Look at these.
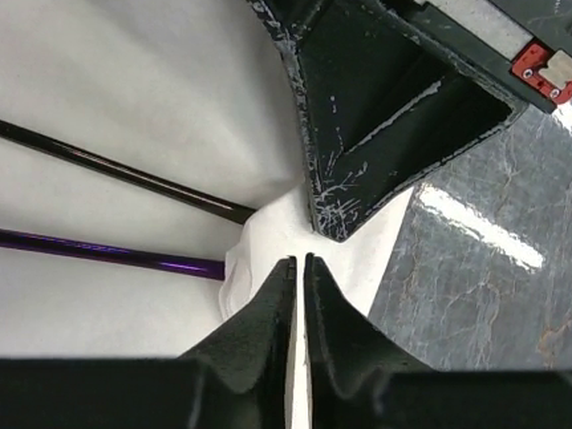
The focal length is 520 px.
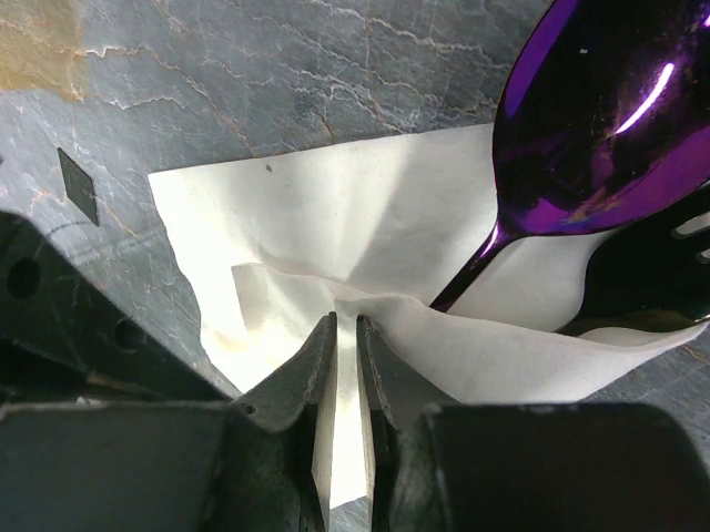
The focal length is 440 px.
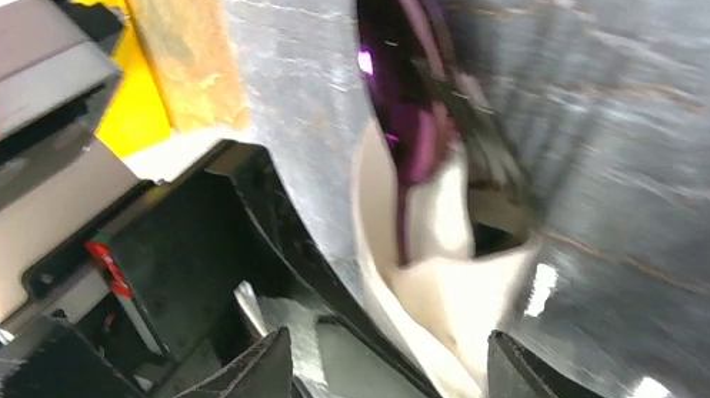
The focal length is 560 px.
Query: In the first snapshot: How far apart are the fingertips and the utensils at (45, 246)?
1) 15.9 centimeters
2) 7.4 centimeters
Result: 2
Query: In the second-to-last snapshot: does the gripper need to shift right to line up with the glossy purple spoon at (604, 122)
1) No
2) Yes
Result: 2
